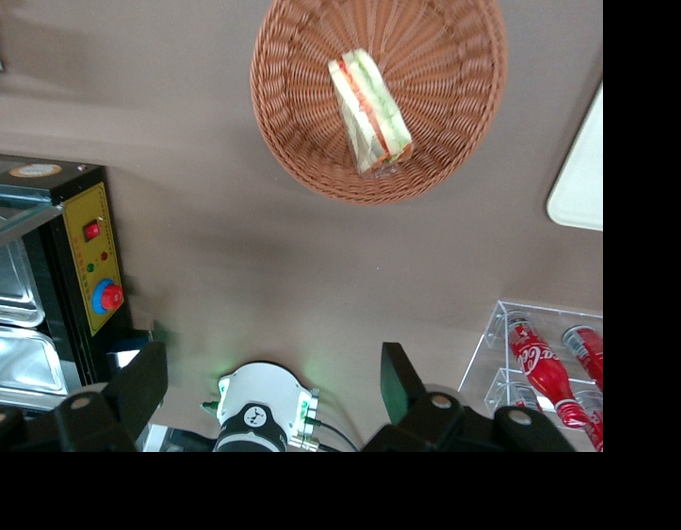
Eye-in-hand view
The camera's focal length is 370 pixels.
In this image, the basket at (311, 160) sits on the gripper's right.
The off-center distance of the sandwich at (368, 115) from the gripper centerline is 8.5 cm to the right.
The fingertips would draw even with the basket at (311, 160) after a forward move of 35.6 cm.
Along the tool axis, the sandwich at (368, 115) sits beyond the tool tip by 26.7 cm.
